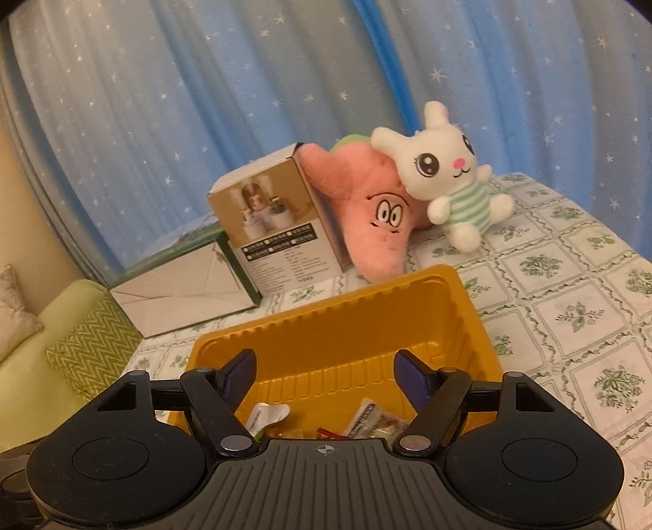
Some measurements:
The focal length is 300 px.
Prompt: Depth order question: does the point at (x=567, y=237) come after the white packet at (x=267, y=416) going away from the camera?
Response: Yep.

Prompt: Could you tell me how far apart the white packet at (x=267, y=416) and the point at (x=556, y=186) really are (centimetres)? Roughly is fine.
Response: 71 centimetres.

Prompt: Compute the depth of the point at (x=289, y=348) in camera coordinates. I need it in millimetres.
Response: 294 millimetres.

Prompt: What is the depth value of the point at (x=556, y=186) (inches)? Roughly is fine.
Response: 20 inches.

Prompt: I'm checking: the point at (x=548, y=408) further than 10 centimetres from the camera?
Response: Nope.

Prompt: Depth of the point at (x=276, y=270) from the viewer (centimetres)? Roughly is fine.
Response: 44 centimetres.

